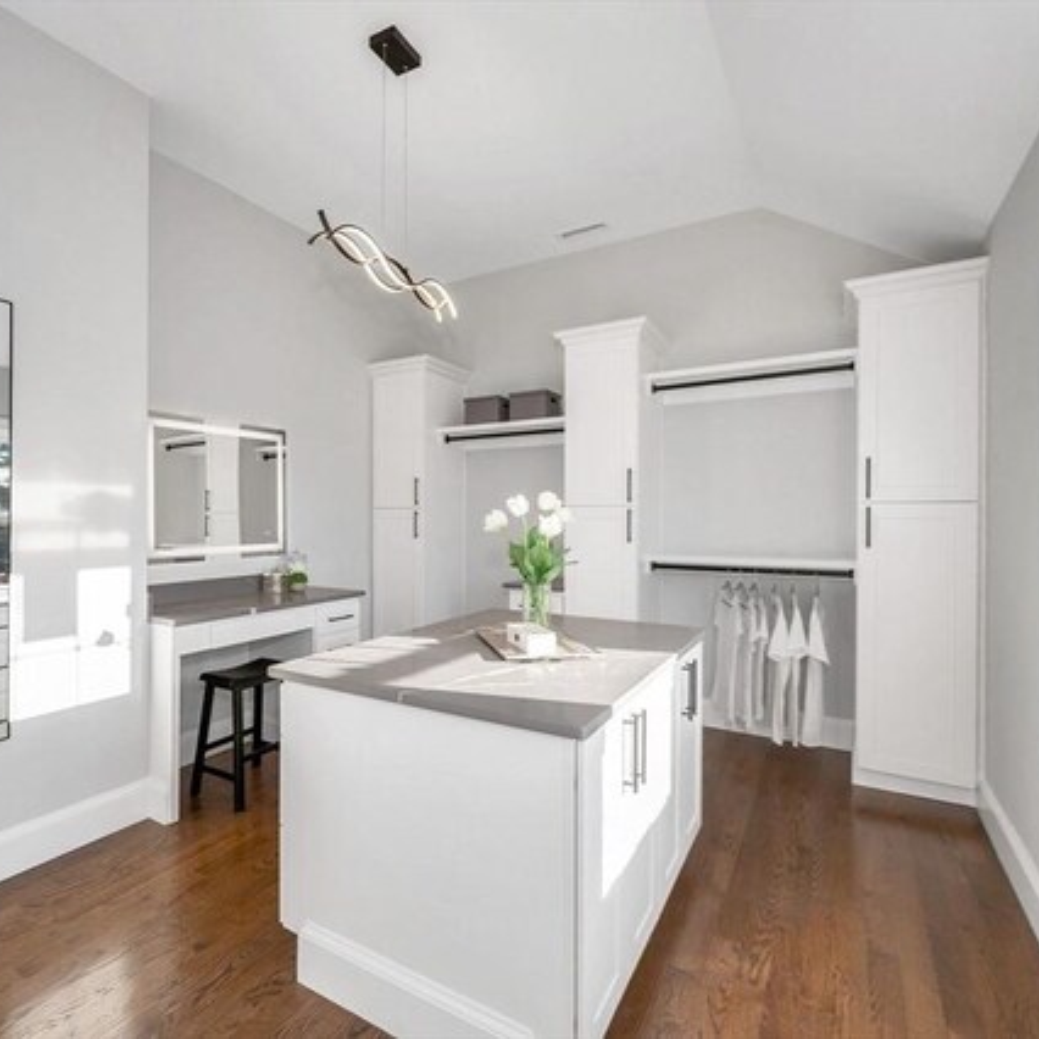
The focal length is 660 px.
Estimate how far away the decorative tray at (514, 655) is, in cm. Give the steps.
Edge pixels: (475, 637), (599, 655)
Real size ≈ 39.8 cm
Size in the image = √((599 - 475)² + (655 - 637)²) = 125 px
Depth = focal length · real size / size in the image = 660 · 39.8 / 125 = 210.1 cm
